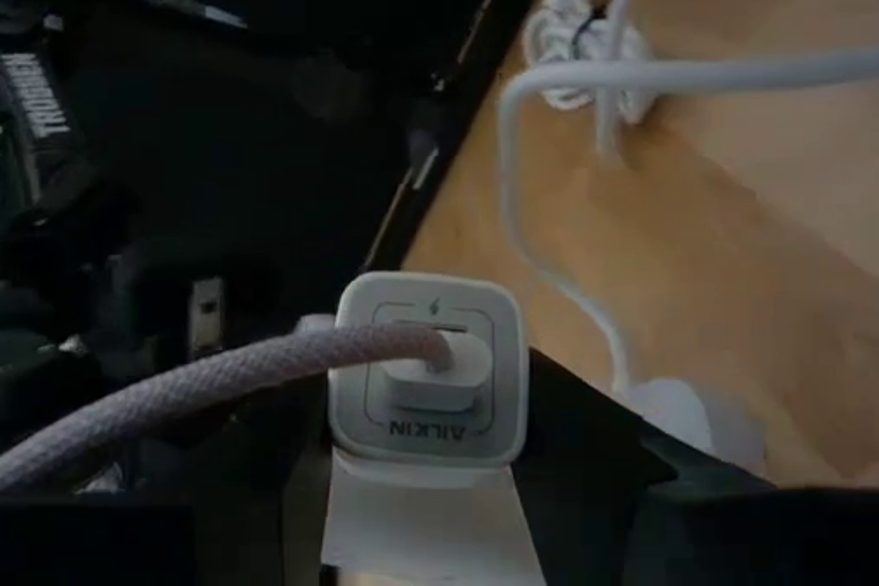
If a sheet were pulled sideways across the picture so it covered the small white charger block at (425,373) before the USB at (179,389), which side would it come from, left or right?

right

Would it be wrong to deny that the USB at (179,389) is to the left of the small white charger block at (425,373), from the camera's perspective?

yes

